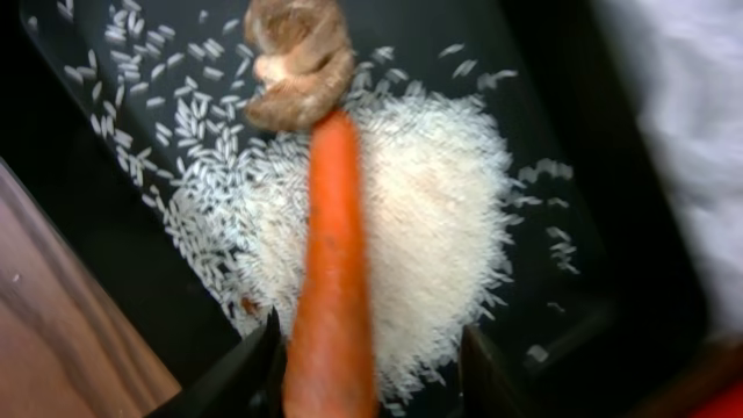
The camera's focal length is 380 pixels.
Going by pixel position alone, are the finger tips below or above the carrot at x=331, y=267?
below
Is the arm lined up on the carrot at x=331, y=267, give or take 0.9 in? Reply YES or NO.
YES
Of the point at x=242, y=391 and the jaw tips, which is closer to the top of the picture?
the jaw tips
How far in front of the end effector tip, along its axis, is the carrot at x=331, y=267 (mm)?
33 mm
